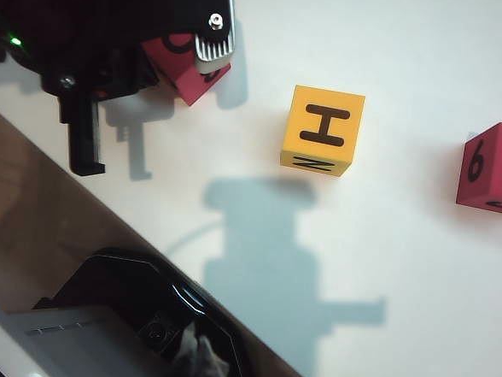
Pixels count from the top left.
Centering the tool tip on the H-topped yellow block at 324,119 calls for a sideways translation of 7 centimeters to the right.
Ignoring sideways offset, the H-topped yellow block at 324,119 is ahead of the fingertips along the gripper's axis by 20 centimeters.
